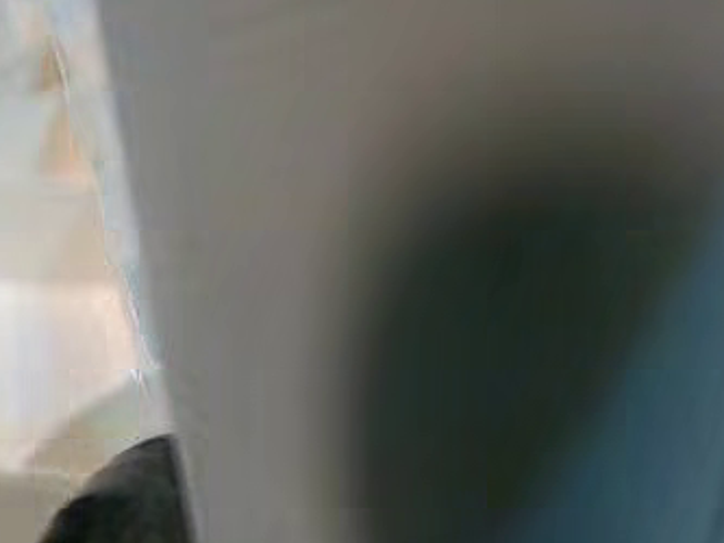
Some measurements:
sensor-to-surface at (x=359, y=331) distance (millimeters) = 60
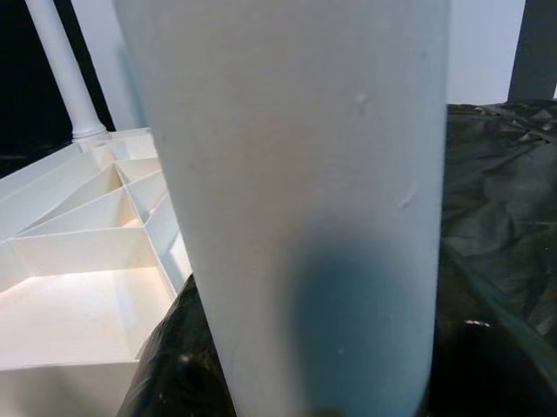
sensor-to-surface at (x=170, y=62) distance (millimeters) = 51
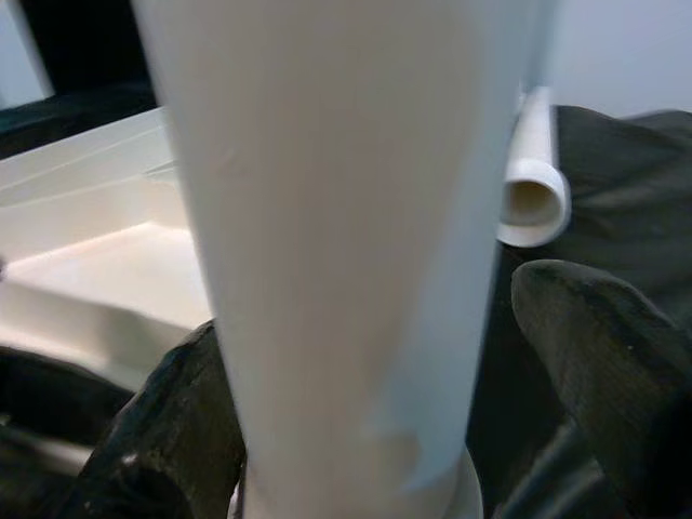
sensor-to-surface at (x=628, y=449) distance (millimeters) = 62
